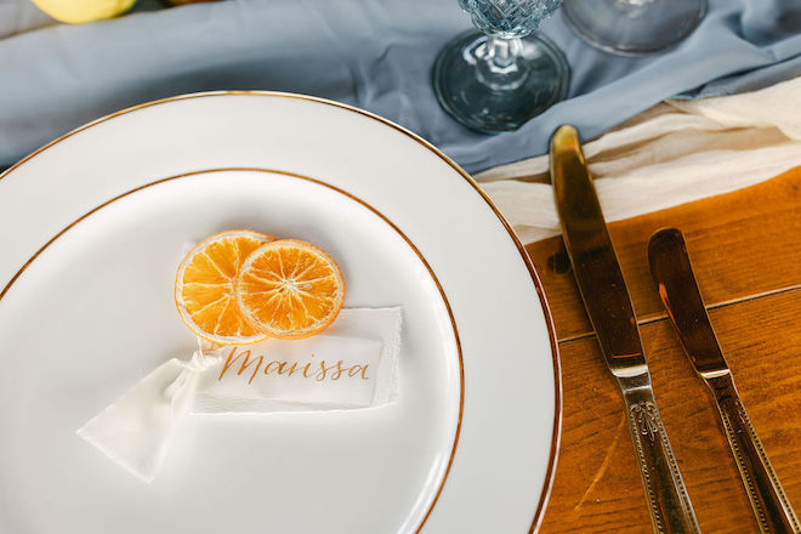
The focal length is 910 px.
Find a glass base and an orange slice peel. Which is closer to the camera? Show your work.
Glass base: pixel (498, 101), depth ≈ 48.9 cm
Orange slice peel: pixel (216, 288), depth ≈ 40.0 cm
Comparison: 40.0 < 48.9
Closer: orange slice peel
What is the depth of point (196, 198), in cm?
43.4
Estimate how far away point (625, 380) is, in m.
0.396
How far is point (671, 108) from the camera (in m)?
0.480
